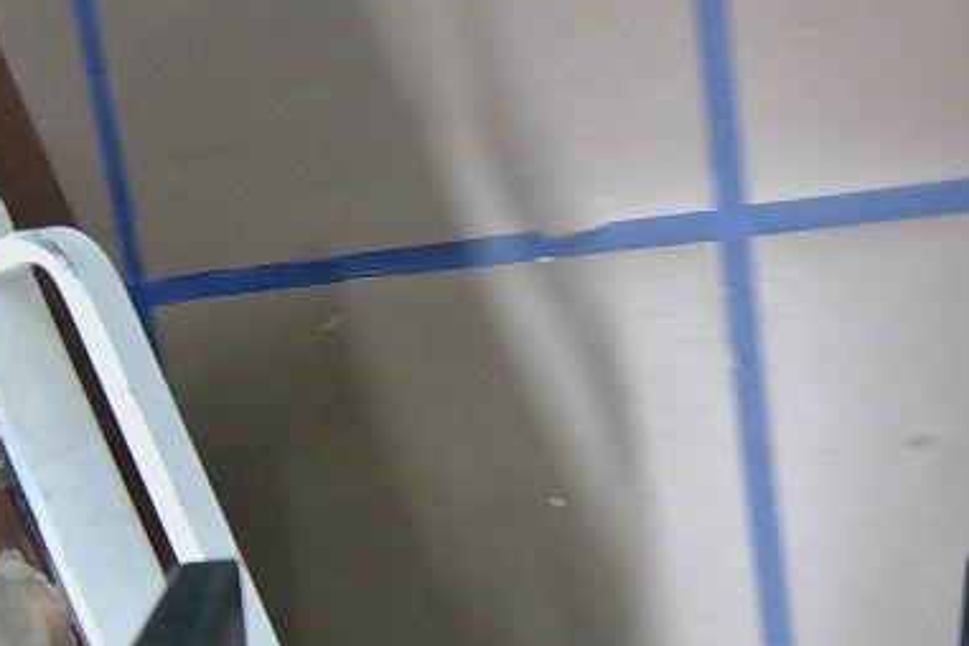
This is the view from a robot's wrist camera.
(1) how much further does the gripper need to advance to be level with the handle at (100,507)
Reply in plain English.
Solution: The forward offset of the handle at (100,507) from the gripper's fingertips along the gripper's axis is 110 millimeters.
(2) left or right of the gripper, the handle at (100,507)? Reply in plain English.
Solution: The handle at (100,507) is positioned to the gripper's left.
